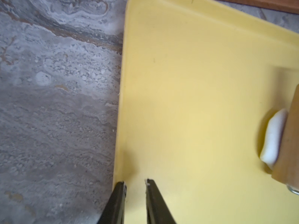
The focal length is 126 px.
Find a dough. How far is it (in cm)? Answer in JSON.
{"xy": [274, 139], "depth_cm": 13.9}
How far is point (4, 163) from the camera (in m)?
0.09
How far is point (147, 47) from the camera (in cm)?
11.5
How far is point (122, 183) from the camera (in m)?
0.09
